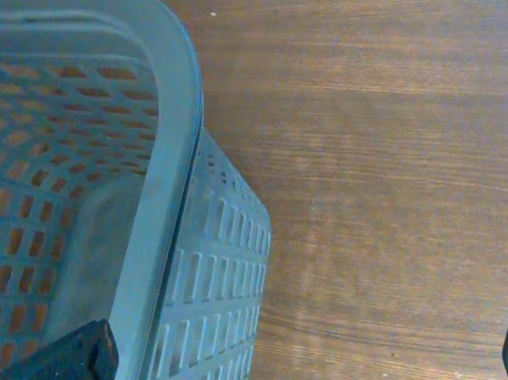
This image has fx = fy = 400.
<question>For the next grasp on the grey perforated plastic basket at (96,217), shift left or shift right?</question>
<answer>Left</answer>
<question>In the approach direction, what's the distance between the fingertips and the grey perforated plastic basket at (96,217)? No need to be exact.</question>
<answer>Approximately 33 centimetres</answer>
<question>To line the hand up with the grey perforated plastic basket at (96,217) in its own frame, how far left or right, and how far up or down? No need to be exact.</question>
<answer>25 centimetres left / 15 centimetres down</answer>
